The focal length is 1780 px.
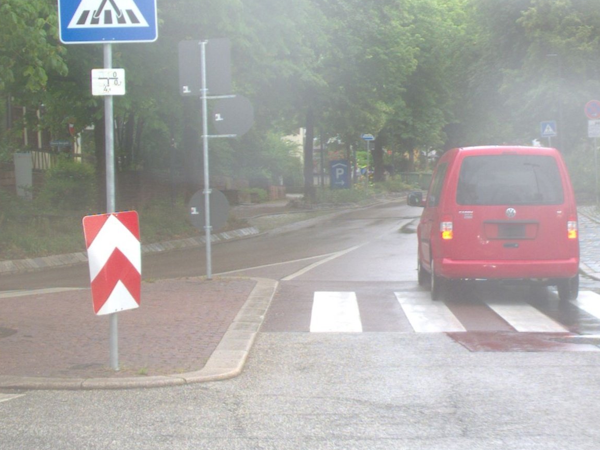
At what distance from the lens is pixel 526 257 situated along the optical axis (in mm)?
19871

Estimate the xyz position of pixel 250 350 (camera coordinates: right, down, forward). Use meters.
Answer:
(-0.42, 1.06, 15.23)

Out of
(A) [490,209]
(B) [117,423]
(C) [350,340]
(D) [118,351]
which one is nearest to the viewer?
(B) [117,423]

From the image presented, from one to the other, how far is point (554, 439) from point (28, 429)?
3217mm

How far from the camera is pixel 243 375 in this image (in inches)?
533

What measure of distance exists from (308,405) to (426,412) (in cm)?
84

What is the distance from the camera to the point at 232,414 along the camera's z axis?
452 inches

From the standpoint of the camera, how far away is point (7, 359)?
48.4ft

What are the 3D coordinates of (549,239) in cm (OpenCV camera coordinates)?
(279, 15, 1980)

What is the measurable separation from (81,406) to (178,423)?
2244 millimetres

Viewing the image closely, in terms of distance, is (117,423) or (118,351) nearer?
(117,423)

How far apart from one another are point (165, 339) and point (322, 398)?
4095 mm

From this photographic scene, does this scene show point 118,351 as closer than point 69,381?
No

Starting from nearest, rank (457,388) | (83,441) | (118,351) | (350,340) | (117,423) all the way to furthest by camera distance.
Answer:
(83,441) → (117,423) → (457,388) → (118,351) → (350,340)

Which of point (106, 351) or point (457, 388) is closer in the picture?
point (457, 388)

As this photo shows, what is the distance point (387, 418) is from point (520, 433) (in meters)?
1.07

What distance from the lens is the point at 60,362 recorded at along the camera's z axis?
13.6 m

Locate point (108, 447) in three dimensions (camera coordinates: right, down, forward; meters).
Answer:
(-1.11, 1.28, 10.39)

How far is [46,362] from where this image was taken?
13409 mm

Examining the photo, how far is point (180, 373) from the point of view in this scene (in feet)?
44.2

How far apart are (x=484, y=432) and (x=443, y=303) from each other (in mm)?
9732

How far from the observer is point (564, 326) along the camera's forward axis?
58.1 ft

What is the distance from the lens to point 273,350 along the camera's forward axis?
15.7m
